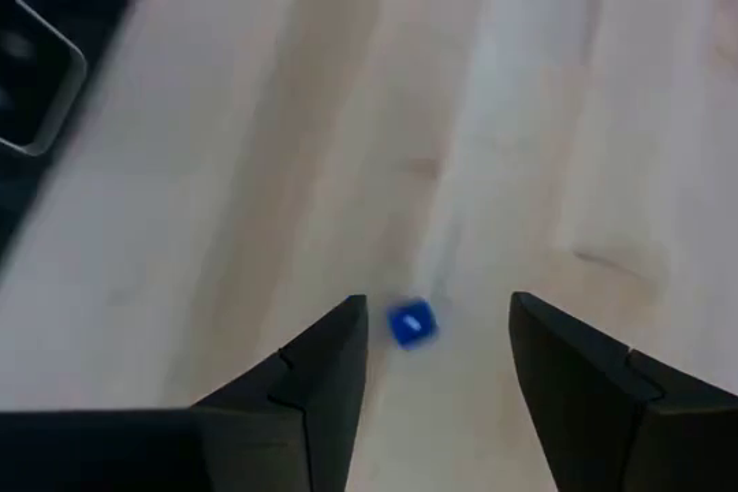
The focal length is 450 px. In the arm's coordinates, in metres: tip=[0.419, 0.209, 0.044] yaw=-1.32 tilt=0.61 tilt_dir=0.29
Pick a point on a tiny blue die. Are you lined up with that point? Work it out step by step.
Tiny blue die: pixel (409, 324)
Where the gripper would land if lowered vertically: (439, 333)
Error right in the image ≈ -0.011 m
Error up in the image ≈ 0.003 m
Image right, in the arm's axes = (cos(yaw), sin(yaw)) = (cos(-1.32), sin(-1.32)) = (0.248, -0.969)
Image up, in the arm's axes = (-sin(yaw), cos(yaw)) = (0.969, 0.248)
Move = error right · image right + error up · image up = -0.011 · (0.248, -0.969) + 0.003 · (0.969, 0.248) = (0.000, 0.011) m
Target = tip + move = (0.419, 0.209) + (0.000, 0.011) = (0.419, 0.220) m
Distance to move = √(0.000² + 0.011²) = 0.011 m
Lined up (within 0.02 m)? 0.011 < 0.02, so yes
